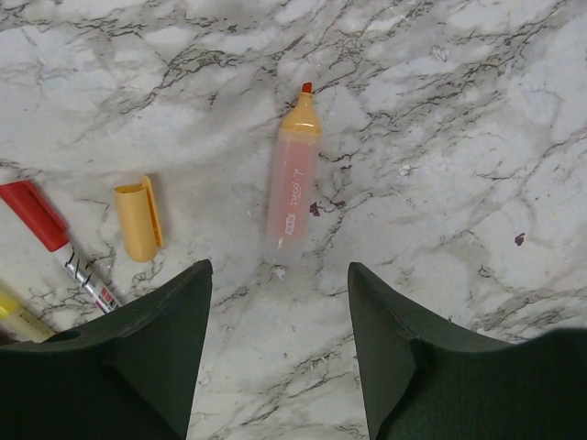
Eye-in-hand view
<question>After a horizontal flip of the picture, which one should I tell a viewer is the rightmost, the red cap at 23,197 or the yellow cap at 135,199?</question>
<answer>the red cap</answer>
<question>Suppose the image were accidentally flipped horizontally. Would the red cap at 23,197 then show up to the left or right of the yellow cap at 135,199?</question>
<answer>right</answer>
